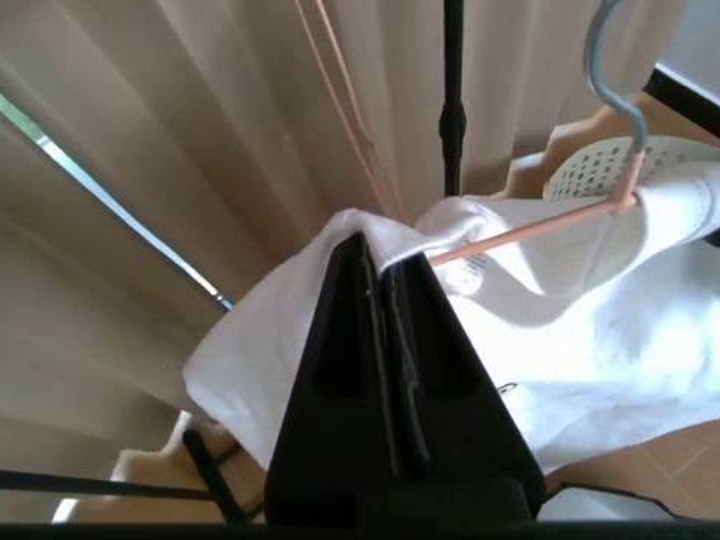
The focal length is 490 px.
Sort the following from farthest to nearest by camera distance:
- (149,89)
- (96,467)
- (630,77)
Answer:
(630,77), (96,467), (149,89)

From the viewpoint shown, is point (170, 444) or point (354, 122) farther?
point (170, 444)

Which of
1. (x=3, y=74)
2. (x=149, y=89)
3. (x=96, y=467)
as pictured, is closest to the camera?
(x=3, y=74)

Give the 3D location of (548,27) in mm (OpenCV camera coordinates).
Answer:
(379, -490, 999)

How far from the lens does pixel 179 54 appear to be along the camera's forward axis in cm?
57.7

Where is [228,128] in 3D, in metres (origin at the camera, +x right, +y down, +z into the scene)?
(-0.192, -0.207, 0.704)

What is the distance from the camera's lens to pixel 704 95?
1439 millimetres

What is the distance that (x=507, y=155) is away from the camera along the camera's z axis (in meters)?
1.320

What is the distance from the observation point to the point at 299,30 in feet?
2.183

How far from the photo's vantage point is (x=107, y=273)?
74.5 cm

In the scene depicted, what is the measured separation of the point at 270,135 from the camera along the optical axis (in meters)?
0.775

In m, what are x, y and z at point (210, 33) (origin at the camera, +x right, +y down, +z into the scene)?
(-0.182, -0.288, 0.584)

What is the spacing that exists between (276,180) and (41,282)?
15.71 inches

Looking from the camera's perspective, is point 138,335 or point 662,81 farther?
point 662,81

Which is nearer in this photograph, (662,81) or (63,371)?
(63,371)

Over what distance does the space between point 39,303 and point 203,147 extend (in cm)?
33.0

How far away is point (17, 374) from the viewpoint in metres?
0.743

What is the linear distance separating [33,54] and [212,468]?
106.9 centimetres

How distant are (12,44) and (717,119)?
5.572 feet

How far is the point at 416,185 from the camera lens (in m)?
1.160

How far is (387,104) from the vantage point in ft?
2.901

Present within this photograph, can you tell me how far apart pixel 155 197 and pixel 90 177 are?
4.05 inches

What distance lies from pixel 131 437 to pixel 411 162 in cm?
90.8
